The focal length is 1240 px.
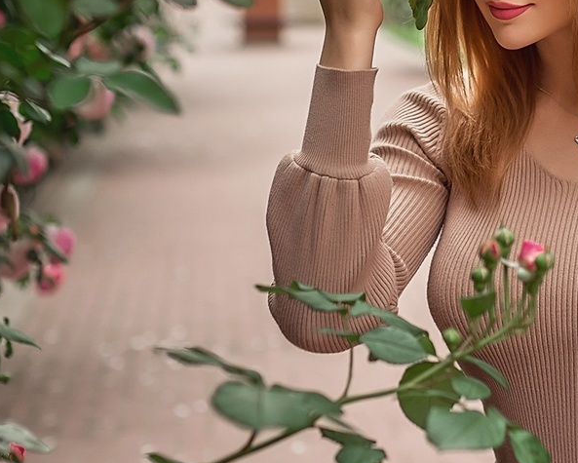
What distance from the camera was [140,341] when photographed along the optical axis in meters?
6.02

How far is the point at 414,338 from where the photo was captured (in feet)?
3.13

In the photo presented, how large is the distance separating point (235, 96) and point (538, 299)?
14.1 metres

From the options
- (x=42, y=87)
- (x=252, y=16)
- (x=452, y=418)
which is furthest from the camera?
(x=252, y=16)

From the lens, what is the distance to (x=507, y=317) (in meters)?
1.00

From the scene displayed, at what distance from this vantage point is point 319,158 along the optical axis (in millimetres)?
1478

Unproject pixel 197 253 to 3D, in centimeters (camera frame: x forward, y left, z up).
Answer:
(777, 56, -13)

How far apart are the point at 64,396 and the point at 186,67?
44.7 feet

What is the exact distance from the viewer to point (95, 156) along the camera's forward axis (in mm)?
11425

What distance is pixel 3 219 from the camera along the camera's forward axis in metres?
2.54

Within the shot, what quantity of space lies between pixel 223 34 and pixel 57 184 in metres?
16.4

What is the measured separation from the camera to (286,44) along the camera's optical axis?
23.4 m

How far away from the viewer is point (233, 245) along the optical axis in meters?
7.99

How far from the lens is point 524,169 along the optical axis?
5.58 ft

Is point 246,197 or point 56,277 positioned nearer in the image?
point 56,277

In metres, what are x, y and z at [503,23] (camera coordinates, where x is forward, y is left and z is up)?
(1.56, -0.27, 0.26)

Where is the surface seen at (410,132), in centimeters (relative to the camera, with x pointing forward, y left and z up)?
(179, -18, 14)

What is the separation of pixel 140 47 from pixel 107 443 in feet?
5.87

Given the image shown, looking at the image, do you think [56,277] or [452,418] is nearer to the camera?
[452,418]

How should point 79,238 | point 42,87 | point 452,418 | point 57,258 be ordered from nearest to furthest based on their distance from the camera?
point 452,418 → point 42,87 → point 57,258 → point 79,238

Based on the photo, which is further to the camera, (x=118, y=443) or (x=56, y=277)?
(x=118, y=443)

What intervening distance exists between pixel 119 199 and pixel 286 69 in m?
9.36

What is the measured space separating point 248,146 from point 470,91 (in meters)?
9.94
